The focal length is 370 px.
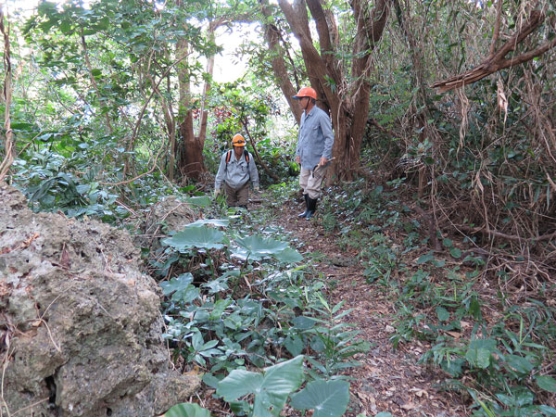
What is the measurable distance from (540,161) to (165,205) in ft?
10.2

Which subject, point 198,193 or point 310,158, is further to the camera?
point 198,193

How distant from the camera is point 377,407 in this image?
1988 mm

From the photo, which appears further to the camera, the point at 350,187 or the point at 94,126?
the point at 350,187

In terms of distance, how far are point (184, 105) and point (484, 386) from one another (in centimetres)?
599

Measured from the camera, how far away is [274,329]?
2223 millimetres

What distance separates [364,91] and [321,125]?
0.81m

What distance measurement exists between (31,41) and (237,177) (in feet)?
10.5

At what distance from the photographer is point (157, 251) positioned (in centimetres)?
273

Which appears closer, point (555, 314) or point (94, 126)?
point (555, 314)

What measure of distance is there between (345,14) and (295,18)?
3.50 ft

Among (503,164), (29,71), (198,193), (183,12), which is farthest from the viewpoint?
(198,193)

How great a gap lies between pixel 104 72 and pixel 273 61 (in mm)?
3426

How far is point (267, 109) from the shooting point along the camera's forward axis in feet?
32.2

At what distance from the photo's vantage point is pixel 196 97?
770 centimetres

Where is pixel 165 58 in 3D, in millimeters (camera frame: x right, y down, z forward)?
(-1427, -1897, 4699)

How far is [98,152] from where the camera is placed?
3.86m

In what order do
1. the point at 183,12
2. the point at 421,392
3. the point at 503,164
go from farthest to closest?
the point at 183,12, the point at 503,164, the point at 421,392

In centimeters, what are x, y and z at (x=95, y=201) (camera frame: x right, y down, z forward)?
(-140, -5, 284)

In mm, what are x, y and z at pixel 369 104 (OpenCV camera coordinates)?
(1464, -1672, 5945)

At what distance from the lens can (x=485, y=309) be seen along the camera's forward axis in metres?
2.81

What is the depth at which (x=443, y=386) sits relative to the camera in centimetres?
209

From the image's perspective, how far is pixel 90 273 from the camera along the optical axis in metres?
1.62
